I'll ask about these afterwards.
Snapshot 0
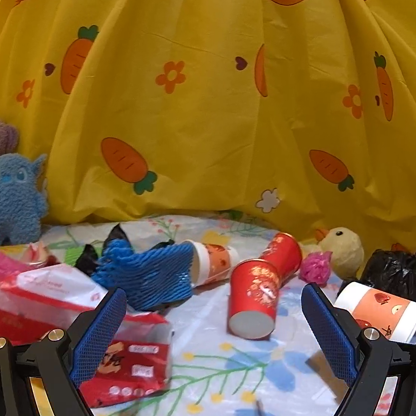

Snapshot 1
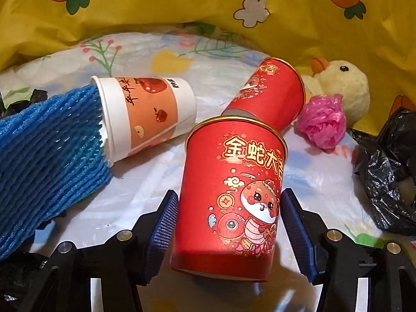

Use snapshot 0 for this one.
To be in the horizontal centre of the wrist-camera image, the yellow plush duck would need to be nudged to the left.
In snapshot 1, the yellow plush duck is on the right.
